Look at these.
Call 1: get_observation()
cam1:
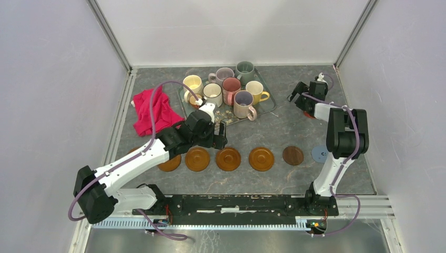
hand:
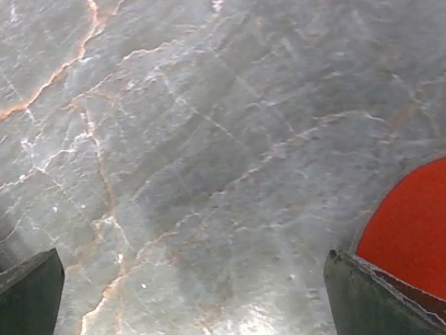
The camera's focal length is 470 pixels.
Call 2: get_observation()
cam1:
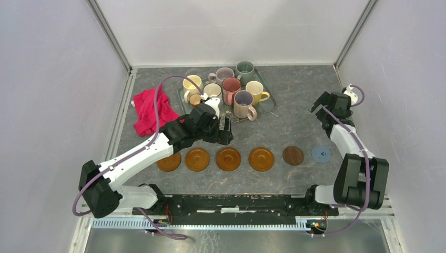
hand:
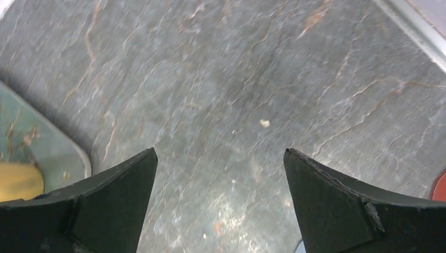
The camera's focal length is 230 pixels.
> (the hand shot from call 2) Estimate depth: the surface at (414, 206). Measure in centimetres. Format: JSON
{"answer_cm": 5.0}
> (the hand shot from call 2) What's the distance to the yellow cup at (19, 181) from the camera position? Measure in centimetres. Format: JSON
{"answer_cm": 28.1}
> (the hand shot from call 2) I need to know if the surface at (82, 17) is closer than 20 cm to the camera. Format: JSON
{"answer": false}
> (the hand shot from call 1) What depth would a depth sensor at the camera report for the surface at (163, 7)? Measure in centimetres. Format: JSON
{"answer_cm": 17.4}
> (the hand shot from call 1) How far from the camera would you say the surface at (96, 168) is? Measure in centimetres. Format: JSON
{"answer_cm": 18.6}
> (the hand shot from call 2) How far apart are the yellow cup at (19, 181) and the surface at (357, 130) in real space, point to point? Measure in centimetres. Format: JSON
{"answer_cm": 39.3}
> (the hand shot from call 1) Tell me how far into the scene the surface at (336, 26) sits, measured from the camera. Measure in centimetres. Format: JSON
{"answer_cm": 15.2}
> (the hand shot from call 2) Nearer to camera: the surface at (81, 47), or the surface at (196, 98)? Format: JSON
{"answer": "surface at (196, 98)"}
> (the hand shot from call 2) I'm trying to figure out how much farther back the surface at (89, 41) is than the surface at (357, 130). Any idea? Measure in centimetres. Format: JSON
{"answer_cm": 8.8}
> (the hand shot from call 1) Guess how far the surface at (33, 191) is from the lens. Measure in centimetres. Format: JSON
{"answer_cm": 19.9}
